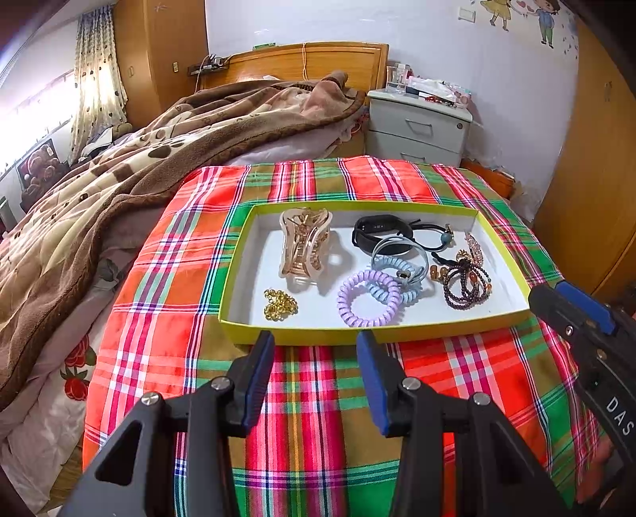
<question>How far into the scene is the surface at (268,409), counting from the camera? In centimetres, please. A rough figure will do. Return JSON.</question>
<answer>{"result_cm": 15}</answer>
<question>Give the pixel coordinates of a shallow yellow-rimmed box. Return JSON.</question>
<answer>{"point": [239, 332]}</answer>
<question>Depth reading at the surface at (387,216)? In centimetres, please. A rough figure will do. Return JSON.</question>
<answer>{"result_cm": 26}</answer>
<question>is the black wristband located at (377,228) closer than 40 centimetres to the camera
Return JSON.</question>
<answer>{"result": true}</answer>
<question>Where in the image do you see the brown blanket, and how far from the camera (in centimetres)? Return JSON.</question>
<answer>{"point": [119, 167], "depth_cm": 56}</answer>
